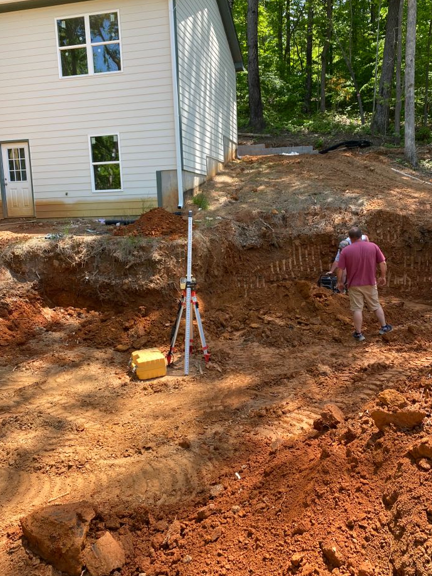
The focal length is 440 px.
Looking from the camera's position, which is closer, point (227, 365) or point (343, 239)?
point (227, 365)

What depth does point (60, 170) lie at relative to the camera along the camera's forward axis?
13.4m

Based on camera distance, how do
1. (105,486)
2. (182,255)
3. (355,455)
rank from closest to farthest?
(355,455) → (105,486) → (182,255)

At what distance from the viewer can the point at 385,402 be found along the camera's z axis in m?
3.93

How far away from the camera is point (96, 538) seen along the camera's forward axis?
3.68m

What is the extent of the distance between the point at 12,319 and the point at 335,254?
7.35 meters

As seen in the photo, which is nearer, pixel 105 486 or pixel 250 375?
pixel 105 486

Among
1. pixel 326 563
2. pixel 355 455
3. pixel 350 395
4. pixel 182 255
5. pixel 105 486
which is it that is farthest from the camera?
pixel 182 255

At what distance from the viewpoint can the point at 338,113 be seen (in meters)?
25.8

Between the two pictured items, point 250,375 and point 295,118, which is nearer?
point 250,375

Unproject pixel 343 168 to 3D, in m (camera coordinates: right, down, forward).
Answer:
(4.22, -3.97, 14.55)

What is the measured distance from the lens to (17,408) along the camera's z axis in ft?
20.9

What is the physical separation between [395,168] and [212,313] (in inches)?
377

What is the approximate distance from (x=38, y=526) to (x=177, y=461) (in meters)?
1.58

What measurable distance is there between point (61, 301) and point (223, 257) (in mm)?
3735

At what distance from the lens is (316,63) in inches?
1204

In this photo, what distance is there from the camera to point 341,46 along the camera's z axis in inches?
924

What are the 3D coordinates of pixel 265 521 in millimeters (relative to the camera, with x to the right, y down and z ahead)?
(390, 1832, 3512)

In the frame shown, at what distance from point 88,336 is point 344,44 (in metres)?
24.7

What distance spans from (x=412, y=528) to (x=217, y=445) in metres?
2.57

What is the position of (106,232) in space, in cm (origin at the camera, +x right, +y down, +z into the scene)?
(-270, -136, 1095)

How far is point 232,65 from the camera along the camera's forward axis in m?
19.4

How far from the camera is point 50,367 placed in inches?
302
